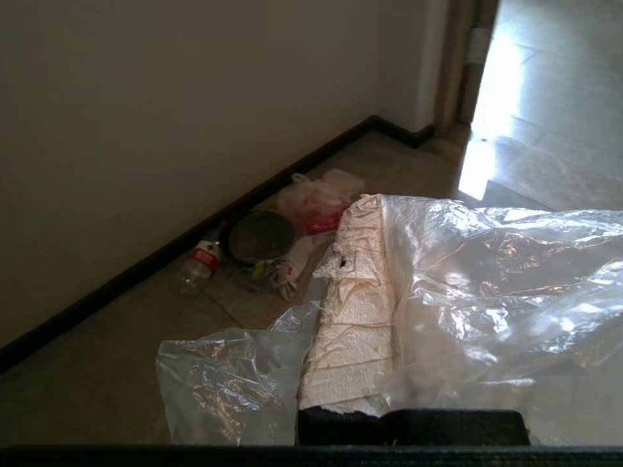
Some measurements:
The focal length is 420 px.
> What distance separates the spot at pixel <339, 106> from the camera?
That's 121.2 cm.
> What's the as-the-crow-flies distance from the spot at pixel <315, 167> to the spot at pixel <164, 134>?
My estimate is 49.6 cm.
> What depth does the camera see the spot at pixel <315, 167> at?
Maybe 126.6 cm.
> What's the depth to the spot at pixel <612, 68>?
Maybe 165.4 cm.
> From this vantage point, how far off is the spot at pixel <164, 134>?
87.6 cm.
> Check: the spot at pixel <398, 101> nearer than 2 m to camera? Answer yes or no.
yes
